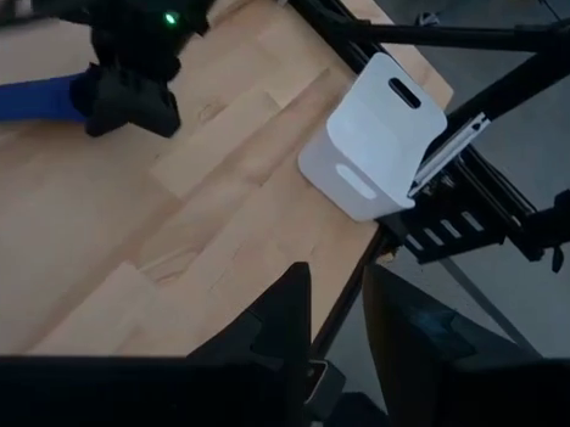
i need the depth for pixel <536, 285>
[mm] 2218 mm
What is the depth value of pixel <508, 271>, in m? 2.127 m
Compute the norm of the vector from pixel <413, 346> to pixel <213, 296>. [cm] 33.4 cm
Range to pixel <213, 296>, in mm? 386 mm
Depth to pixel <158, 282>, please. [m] 0.366 m
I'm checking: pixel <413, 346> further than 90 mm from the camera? No
